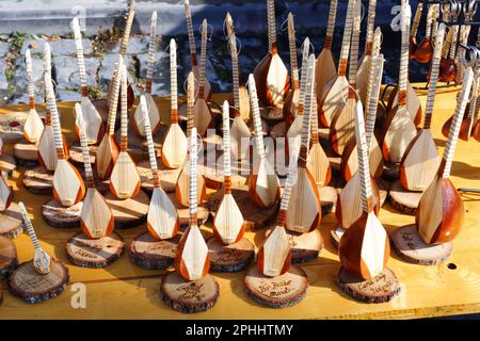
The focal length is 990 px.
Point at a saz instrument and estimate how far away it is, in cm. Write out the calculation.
Location: (368, 227)
Edges: (360, 106), (366, 278)
Size in the image = sqrt((366 - 360)^2 + (278 - 106)^2) = 172 px
Actual size ≈ 23.8 cm
Distance from the camera = focal length * actual size / size in the image = 990 * 23.8 / 172 = 137.0 cm
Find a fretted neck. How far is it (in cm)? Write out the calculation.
Location: (456, 124)
Edges: (443, 177), (470, 67)
Size in the image = sqrt((470 - 443)^2 + (177 - 67)^2) = 113 px
Actual size ≈ 15.6 cm
Distance from the camera = focal length * actual size / size in the image = 990 * 15.6 / 113 = 136.7 cm
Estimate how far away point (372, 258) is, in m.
1.367
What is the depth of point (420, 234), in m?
1.460
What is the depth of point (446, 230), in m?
1.422
